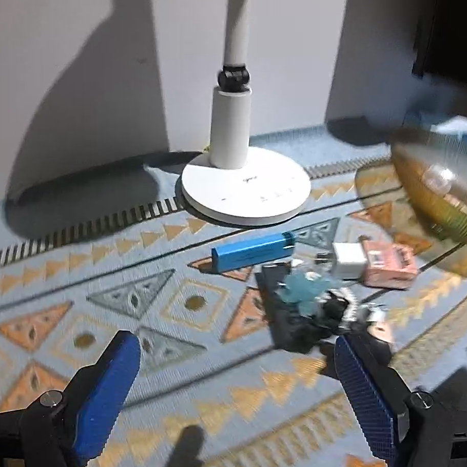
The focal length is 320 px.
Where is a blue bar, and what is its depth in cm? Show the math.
Location: (253, 251)
Edge pixels: (211, 261), (296, 240)
Size in pixels = sqrt((296 - 211)^2 + (261 - 240)^2) = 88 px
True size: about 8.2 cm
Depth = focal length * true size / size in pixels = 320 * 8.2 / 88 = 29.8 cm
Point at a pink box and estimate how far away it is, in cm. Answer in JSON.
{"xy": [389, 265], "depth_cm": 27.5}
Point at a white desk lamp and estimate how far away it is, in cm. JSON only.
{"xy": [246, 189], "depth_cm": 35.2}
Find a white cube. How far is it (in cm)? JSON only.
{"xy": [348, 259], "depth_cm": 26.9}
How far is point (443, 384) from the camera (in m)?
0.207
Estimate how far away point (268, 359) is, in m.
0.228
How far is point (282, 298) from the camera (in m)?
0.249
